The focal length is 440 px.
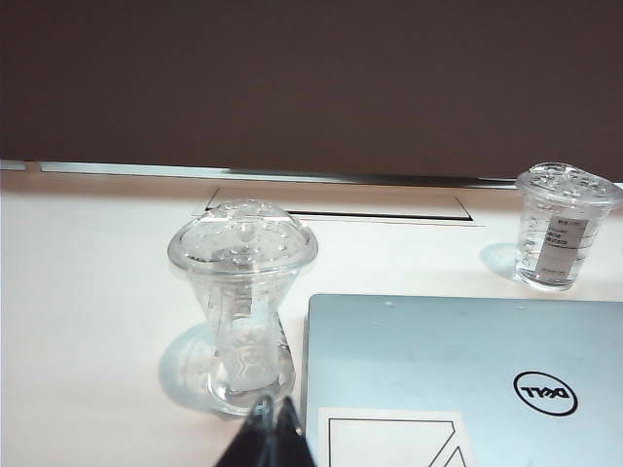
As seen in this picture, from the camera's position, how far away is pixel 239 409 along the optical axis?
303mm

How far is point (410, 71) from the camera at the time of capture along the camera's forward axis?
2.131 feet

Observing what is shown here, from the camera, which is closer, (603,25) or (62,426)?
(62,426)

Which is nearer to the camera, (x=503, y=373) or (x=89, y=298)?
(x=503, y=373)

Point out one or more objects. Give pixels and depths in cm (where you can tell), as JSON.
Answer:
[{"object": "domed clear lid", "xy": [243, 237]}, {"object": "flat silver-grey Dell laptop", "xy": [466, 380], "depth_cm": 31.0}]

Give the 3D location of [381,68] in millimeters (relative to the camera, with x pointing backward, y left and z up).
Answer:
(-649, -90, 244)

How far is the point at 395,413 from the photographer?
28.2 cm

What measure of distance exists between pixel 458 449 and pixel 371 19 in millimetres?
554

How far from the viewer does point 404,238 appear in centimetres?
56.0

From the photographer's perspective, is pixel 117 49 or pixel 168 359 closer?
pixel 168 359

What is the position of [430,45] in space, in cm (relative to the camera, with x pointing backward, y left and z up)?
(-63.1, -15.8, 27.0)

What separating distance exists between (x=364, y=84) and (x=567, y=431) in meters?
0.526

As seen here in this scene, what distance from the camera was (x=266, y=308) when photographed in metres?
0.263

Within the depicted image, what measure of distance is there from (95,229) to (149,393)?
0.309 m

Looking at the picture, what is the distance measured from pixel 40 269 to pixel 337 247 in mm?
321

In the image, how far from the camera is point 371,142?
70.6cm

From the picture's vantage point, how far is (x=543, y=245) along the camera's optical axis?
1.446 ft

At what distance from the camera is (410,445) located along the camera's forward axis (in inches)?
10.29
